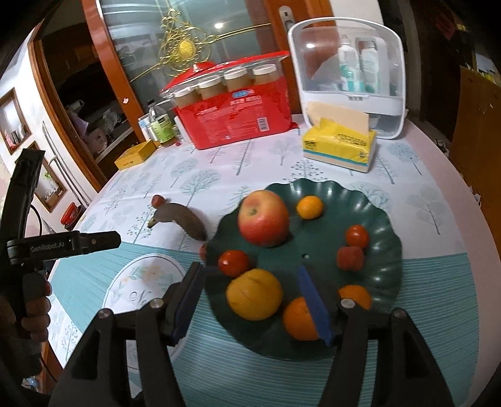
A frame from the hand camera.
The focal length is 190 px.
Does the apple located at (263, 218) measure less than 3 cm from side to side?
no
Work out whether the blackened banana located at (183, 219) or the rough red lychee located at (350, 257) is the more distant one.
the blackened banana
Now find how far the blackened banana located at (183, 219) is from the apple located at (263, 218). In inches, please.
about 5.7 in
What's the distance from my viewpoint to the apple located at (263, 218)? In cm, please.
about 21.2 cm
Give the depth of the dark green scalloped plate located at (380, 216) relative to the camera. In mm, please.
about 203 mm
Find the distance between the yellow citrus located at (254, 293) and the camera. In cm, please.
about 15.9 cm
